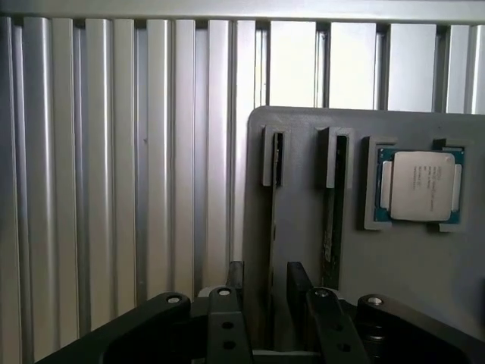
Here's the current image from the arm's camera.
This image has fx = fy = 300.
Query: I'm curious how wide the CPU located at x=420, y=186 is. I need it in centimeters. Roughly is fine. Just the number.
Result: 5
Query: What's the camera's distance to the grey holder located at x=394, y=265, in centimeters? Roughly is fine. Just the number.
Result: 20
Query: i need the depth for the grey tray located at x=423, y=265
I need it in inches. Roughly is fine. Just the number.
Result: 8
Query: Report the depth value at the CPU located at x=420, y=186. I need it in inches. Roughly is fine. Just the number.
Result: 7
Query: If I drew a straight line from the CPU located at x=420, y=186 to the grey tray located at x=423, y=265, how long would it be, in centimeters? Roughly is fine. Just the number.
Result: 6
